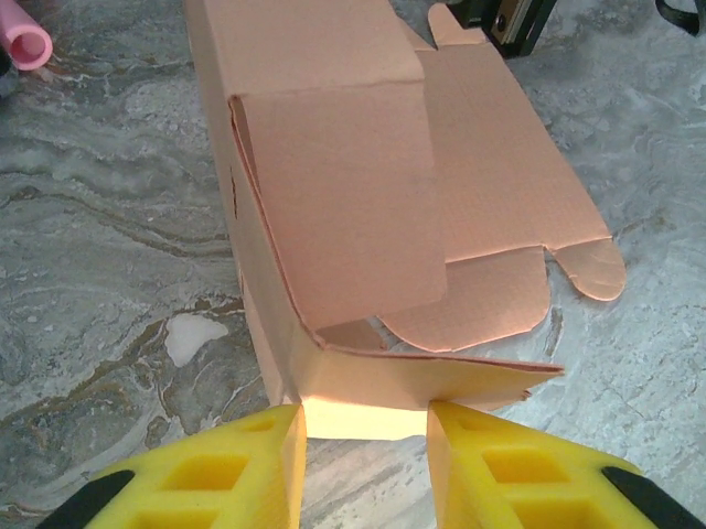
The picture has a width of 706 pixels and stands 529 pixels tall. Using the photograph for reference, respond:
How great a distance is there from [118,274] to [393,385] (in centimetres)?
12.9

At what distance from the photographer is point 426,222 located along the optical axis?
0.089 meters

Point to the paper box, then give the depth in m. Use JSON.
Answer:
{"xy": [332, 187], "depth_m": 0.084}

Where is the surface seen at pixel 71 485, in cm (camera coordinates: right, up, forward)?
(-8.7, -6.7, 13.0)

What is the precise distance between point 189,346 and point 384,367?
0.105 m

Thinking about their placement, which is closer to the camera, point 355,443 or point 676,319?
point 355,443

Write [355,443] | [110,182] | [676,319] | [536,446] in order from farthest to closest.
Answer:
1. [676,319]
2. [110,182]
3. [355,443]
4. [536,446]

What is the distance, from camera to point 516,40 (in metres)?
0.163

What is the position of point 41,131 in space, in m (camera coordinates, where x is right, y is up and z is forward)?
(-0.138, 0.058, 0.186)

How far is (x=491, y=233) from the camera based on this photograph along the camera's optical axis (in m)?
0.202

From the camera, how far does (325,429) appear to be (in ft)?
0.369

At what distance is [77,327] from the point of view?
152mm

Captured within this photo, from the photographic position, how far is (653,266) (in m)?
0.215

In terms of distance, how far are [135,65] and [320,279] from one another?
194mm

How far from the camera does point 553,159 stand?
0.233 metres

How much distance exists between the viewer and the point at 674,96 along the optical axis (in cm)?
28.9

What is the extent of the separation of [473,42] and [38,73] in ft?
0.774
